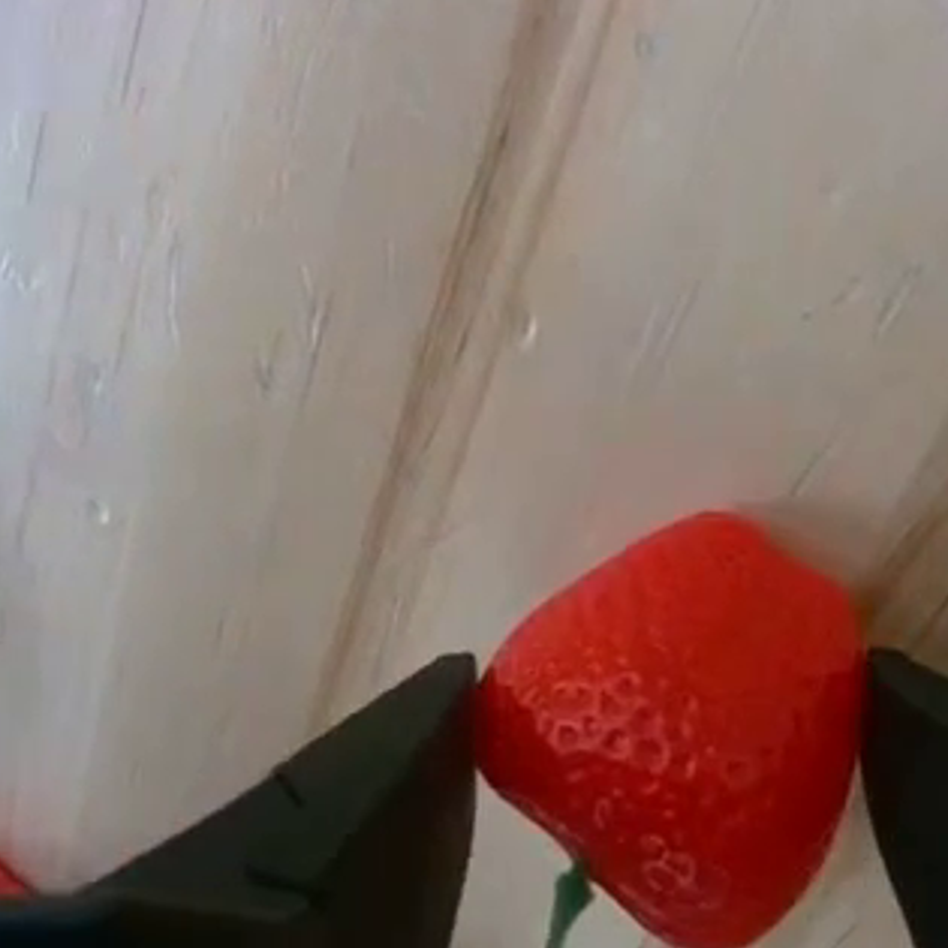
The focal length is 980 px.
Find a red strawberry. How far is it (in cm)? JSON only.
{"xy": [675, 684], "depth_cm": 9.1}
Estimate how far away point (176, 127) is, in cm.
11.1
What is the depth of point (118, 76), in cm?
11.0
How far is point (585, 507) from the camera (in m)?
0.117
